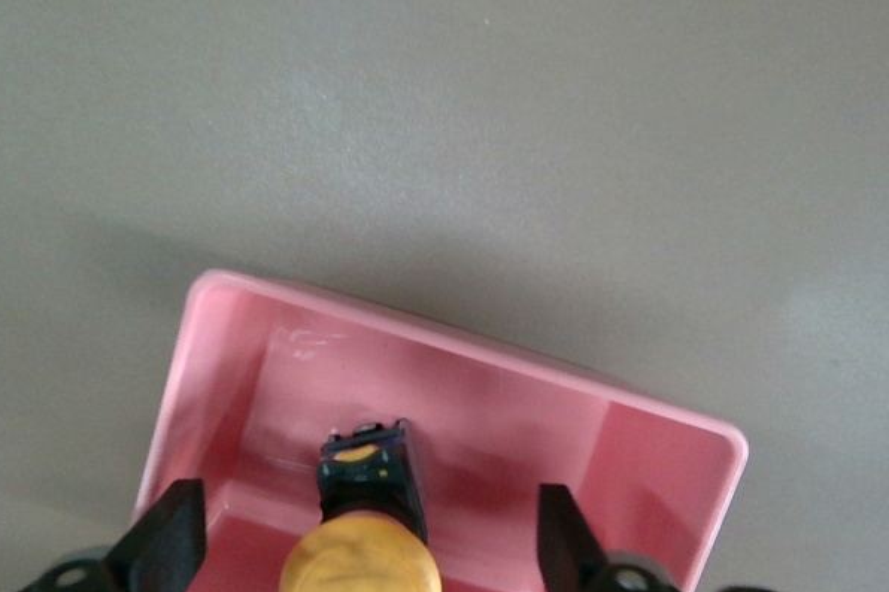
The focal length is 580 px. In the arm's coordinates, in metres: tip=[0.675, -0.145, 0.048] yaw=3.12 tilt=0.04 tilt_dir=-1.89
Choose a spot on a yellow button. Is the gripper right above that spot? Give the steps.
Yellow button: at (360, 583)
Where the gripper would land: (377, 498)
Offset right in the image ≈ -0.003 m
Offset up in the image ≈ -0.007 m
Image right, in the arm's axes = (cos(yaw), sin(yaw)) = (cos(3.12), sin(3.12)) = (-1.000, 0.022)
Image up, in the arm's axes = (-sin(yaw), cos(yaw)) = (-0.022, -1.000)
Move = offset right · image right + offset up · image up = -0.003 · (-1.000, 0.022) + (-0.007) · (-0.022, -1.000) = (0.003, 0.007) m
Goal = tip + move = (0.675, -0.145) + (0.003, 0.007) = (0.678, -0.138) m
Length of the move = √(0.003² + 0.007²) = 0.008 m
Lined up (within 0.02 m)? 0.008 < 0.02, so yes
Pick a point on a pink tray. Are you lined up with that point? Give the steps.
Pink tray: at (457, 345)
Where the gripper would land: (377, 498)
Offset right in the image ≈ 0.021 m
Offset up in the image ≈ 0.046 m
Image right, in the arm's axes = (cos(yaw), sin(yaw)) = (cos(3.12), sin(3.12)) = (-1.000, 0.022)
Image up, in the arm's axes = (-sin(yaw), cos(yaw)) = (-0.022, -1.000)
Move = offset right · image right + offset up · image up = 0.021 · (-1.000, 0.022) + 0.046 · (-0.022, -1.000) = (-0.022, -0.046) m
Goal = tip + move = (0.675, -0.145) + (-0.022, -0.046) = (0.653, -0.191) m
Length of the move = √((-0.022)² + (-0.046)²) = 0.051 m
Lined up (within 0.02 m)? 0.051 ≥ 0.02, so no
